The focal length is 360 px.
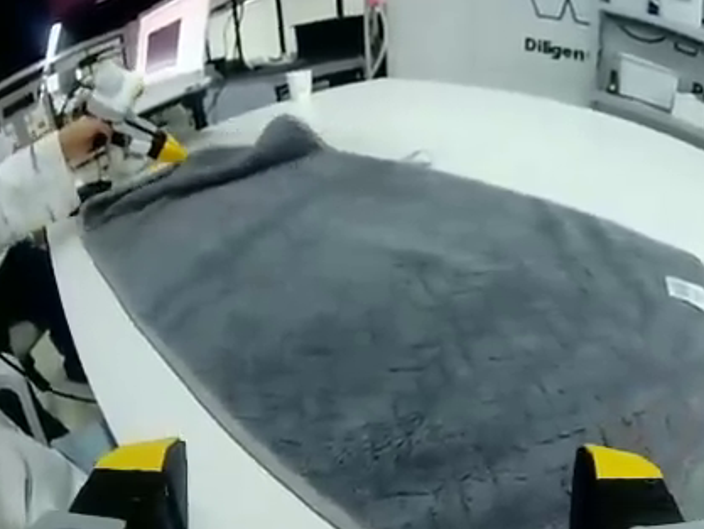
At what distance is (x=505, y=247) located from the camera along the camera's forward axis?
0.880 feet

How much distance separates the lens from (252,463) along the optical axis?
0.504 feet

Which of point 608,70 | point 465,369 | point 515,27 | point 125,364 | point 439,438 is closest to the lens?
point 439,438

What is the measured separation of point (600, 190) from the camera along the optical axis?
0.355 m

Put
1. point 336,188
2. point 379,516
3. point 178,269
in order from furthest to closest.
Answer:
1. point 336,188
2. point 178,269
3. point 379,516

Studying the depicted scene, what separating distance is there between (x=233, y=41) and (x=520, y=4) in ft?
14.326

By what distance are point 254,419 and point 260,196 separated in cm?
27.6

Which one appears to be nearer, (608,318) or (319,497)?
(319,497)

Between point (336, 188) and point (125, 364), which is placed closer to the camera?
point (125, 364)

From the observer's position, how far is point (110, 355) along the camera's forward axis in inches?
8.72

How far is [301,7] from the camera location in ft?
11.851

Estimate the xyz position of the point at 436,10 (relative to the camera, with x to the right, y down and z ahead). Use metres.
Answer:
(0.642, -2.038, 2.283)

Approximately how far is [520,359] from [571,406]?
0.041m

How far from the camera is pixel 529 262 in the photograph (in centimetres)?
25.0

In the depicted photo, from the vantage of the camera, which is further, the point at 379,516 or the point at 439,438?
the point at 439,438

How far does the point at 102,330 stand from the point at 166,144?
1.077 feet

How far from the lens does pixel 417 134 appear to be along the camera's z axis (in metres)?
0.543

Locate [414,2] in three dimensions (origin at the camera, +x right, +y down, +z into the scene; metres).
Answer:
(0.477, -2.146, 2.319)

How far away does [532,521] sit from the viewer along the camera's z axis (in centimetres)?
10.8

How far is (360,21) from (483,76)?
1236 millimetres

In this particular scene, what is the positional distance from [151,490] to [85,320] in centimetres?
27.2

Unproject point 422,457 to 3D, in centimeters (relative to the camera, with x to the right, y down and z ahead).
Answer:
(3.2, 8.7, 14.4)

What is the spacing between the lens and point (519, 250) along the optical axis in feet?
0.863
